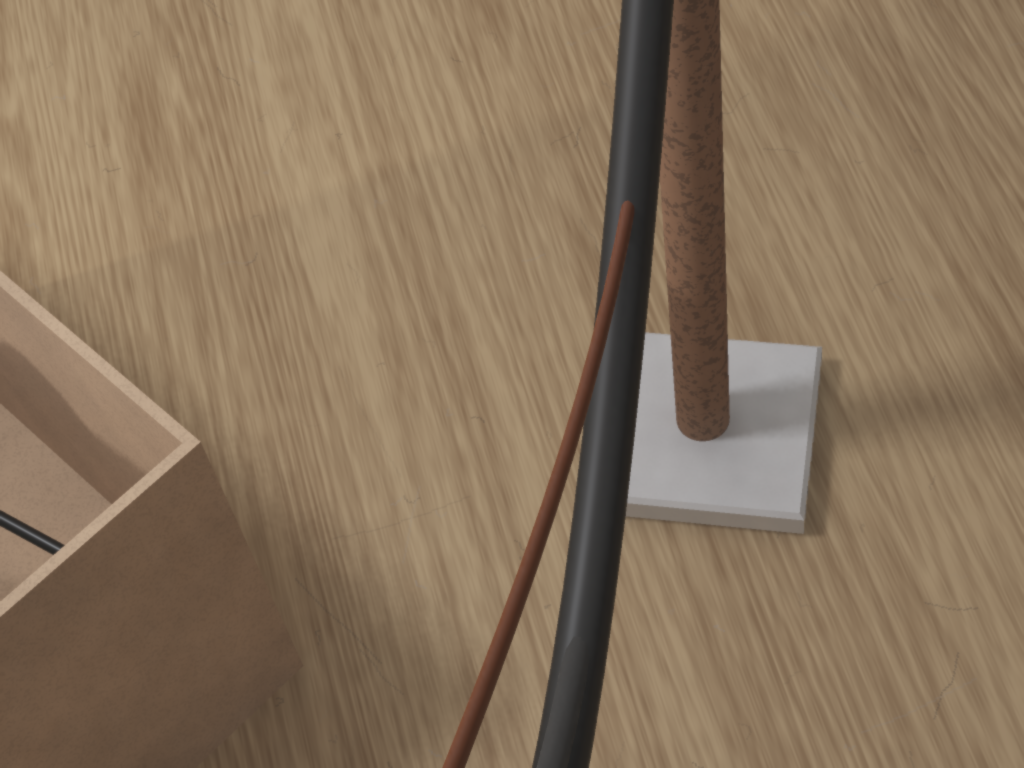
Question: Identify the one closer to the camera: point <645, 250> or point <135, 563>.
Answer: Point <645, 250>

Question: Point <929, 5> is it farther from camera than point <852, 543>? Write 1 for yes and 0 for no.
Answer: 1

Question: How far is it from point <645, 250> over to point <128, 547>? Report lengths in cm.
Answer: ~22.0 cm

Question: Depth estimate for point <86, 467>, please. Report lengths in cm.
Answer: ~79.7 cm

Question: What is the depth value of point <77, 320>? Report lengths in cm.
Answer: ~87.4 cm

Question: For this image, determine the depth of point <128, 547>. Report lengths in cm.
Answer: ~62.8 cm

